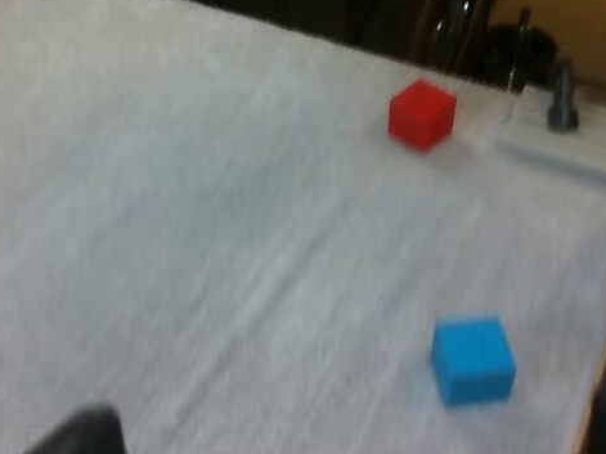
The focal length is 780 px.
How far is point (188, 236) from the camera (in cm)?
51.0
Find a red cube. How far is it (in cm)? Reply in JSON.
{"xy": [421, 116], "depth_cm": 55.0}
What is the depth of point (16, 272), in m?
0.49
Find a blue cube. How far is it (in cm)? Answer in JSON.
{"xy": [472, 360], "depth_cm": 42.8}
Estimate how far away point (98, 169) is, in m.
0.54
